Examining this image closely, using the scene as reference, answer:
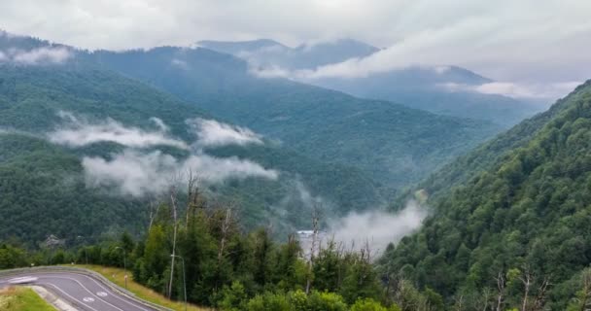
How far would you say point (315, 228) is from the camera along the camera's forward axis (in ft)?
192

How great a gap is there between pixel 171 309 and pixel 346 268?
82.6ft

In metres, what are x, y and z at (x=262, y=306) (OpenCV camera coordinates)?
(-2.78, 12.93, 39.06)

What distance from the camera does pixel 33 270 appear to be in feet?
240

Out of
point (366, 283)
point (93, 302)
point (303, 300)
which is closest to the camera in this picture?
point (303, 300)

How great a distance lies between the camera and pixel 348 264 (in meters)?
64.8

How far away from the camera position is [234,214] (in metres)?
65.8

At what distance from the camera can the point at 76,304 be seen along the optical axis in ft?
165

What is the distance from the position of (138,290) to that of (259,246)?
16.1 metres

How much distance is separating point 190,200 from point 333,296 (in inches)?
1017

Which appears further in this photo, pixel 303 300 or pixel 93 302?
pixel 93 302

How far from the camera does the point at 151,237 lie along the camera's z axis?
5978 cm

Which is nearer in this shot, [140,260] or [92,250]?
[140,260]

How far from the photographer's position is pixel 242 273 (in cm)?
5834

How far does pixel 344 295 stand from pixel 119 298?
27227 millimetres

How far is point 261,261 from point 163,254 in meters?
12.8

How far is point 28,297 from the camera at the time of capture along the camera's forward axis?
1831 inches

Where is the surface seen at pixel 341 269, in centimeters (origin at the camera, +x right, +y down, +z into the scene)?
(639, 1582, 6325)

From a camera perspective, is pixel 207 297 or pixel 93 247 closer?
pixel 207 297

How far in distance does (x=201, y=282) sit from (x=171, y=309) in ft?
19.7

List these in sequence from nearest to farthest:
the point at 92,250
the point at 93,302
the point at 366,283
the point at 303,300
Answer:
the point at 303,300 → the point at 93,302 → the point at 366,283 → the point at 92,250

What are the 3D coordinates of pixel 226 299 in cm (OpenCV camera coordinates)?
(-717, 1510, 4778)

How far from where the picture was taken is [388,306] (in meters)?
62.2
